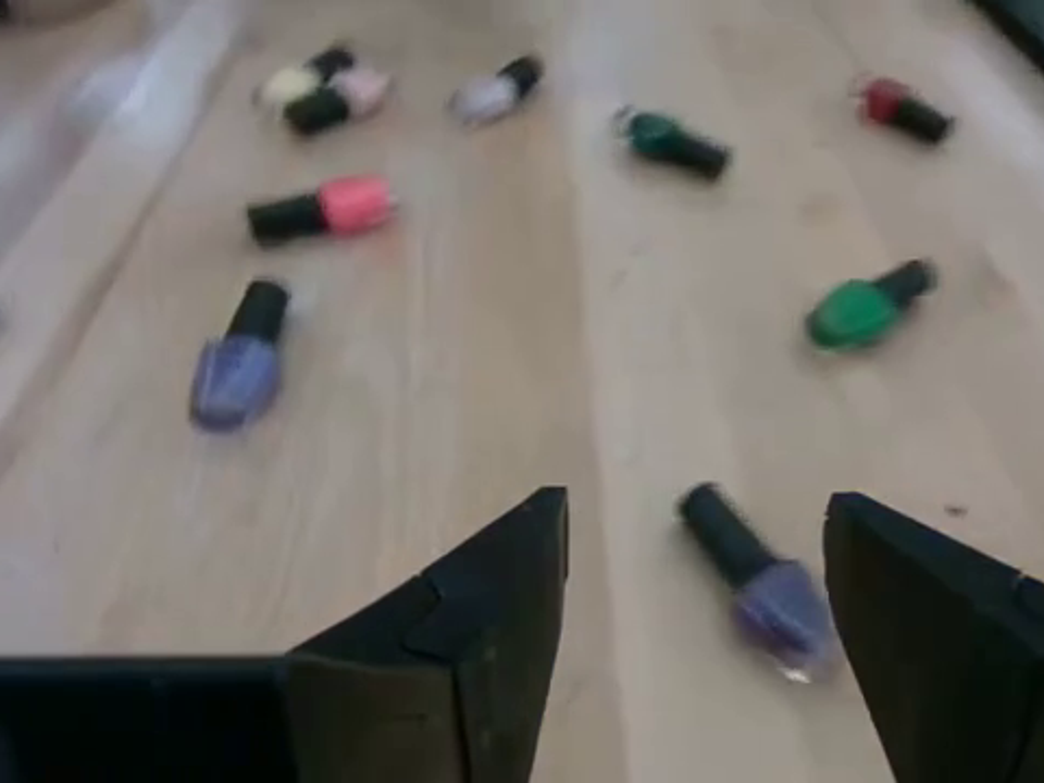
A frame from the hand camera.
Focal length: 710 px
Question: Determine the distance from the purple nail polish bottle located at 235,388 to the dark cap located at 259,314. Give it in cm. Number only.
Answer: 3.5

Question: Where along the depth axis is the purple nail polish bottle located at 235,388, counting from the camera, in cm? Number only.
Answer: 23.1

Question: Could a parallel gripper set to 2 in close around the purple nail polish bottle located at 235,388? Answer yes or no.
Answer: Yes

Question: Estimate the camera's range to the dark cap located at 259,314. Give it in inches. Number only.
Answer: 9.9

